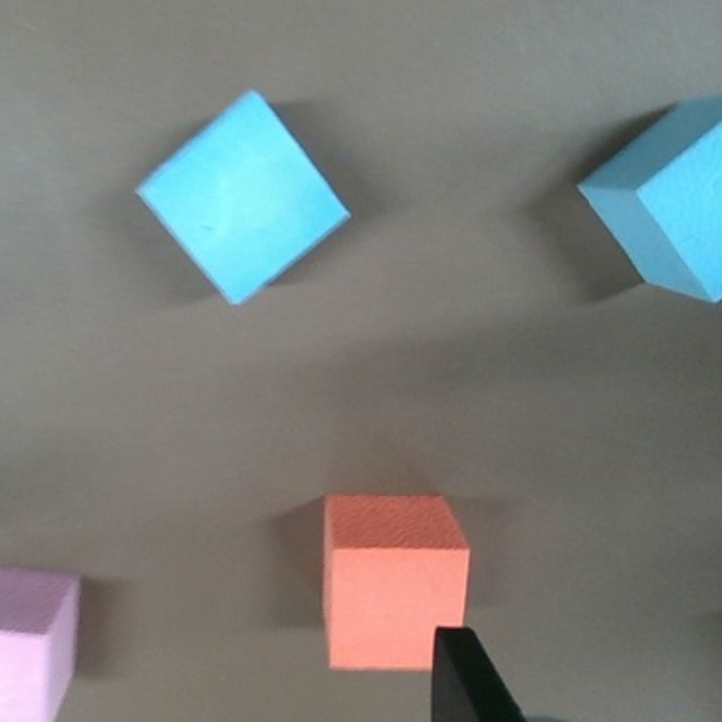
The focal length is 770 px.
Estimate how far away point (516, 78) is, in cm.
34.4
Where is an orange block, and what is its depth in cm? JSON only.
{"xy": [395, 580], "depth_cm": 34.3}
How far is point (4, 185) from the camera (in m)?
0.361
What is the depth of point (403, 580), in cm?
34.3
